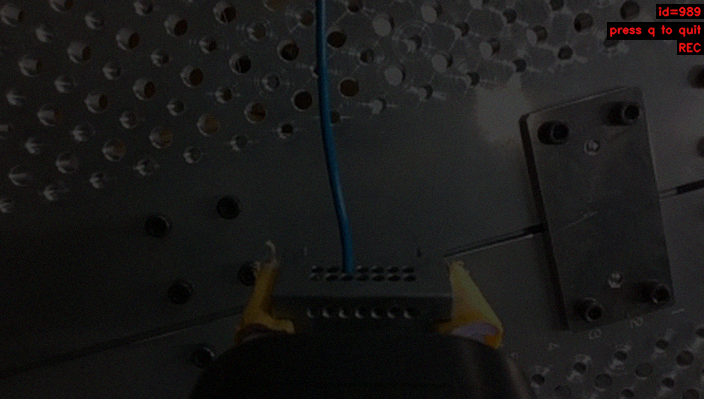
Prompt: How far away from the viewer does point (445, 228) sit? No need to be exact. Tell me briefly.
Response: 219 millimeters.

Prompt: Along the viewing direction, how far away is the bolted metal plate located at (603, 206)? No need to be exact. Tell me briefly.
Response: Roughly 217 millimeters from the viewpoint.

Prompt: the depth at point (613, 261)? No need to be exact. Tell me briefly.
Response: 221 millimeters, roughly.

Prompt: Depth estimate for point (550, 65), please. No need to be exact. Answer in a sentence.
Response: Point (550, 65) sits about 210 millimeters away.

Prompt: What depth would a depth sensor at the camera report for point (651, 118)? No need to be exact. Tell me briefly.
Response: Somewhere near 216 millimeters.

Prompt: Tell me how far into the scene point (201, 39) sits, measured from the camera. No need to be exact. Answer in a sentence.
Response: Its depth is about 201 millimeters.

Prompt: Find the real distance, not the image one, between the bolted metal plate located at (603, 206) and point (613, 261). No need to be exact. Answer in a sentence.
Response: I'd say 25 millimeters.

